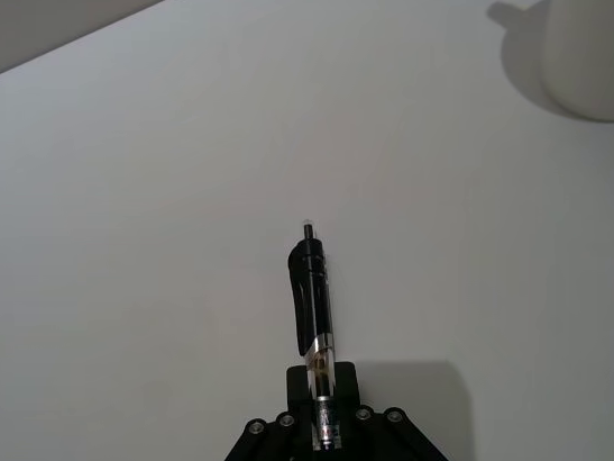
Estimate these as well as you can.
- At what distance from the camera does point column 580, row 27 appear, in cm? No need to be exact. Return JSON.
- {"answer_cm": 17}
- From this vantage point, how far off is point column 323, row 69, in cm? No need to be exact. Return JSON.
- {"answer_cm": 25}
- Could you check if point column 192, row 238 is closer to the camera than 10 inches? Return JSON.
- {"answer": true}
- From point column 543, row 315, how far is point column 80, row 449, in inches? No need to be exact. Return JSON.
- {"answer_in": 8}
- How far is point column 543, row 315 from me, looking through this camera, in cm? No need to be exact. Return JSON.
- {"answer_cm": 17}
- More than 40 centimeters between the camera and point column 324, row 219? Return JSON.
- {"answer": false}
